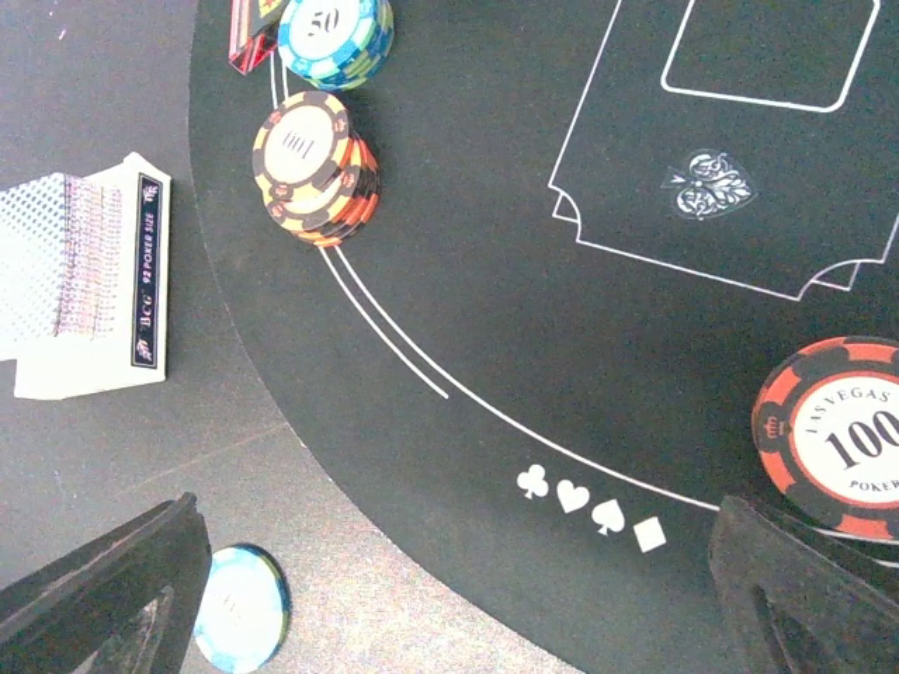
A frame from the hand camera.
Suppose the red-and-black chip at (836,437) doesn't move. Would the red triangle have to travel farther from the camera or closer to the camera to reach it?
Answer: Closer
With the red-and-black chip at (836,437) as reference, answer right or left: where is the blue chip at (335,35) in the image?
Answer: Left
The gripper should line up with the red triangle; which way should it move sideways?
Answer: Left
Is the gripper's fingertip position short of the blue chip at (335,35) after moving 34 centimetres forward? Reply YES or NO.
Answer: NO
